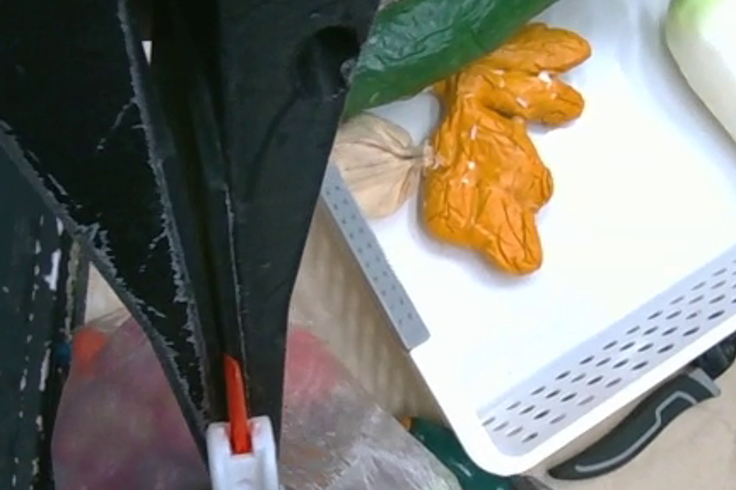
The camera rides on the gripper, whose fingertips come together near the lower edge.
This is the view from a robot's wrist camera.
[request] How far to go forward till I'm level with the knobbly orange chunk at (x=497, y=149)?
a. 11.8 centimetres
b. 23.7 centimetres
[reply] b. 23.7 centimetres
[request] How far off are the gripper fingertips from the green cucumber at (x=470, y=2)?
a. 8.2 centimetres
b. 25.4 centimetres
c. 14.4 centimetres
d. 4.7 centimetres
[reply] b. 25.4 centimetres
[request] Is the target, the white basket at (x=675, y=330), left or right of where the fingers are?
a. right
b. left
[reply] a. right
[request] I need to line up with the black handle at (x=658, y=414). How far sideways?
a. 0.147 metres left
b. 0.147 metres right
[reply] b. 0.147 metres right
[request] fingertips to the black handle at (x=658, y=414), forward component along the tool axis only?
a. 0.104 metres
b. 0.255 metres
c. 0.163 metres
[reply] c. 0.163 metres
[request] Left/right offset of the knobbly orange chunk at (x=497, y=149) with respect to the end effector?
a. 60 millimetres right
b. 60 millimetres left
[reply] a. 60 millimetres right
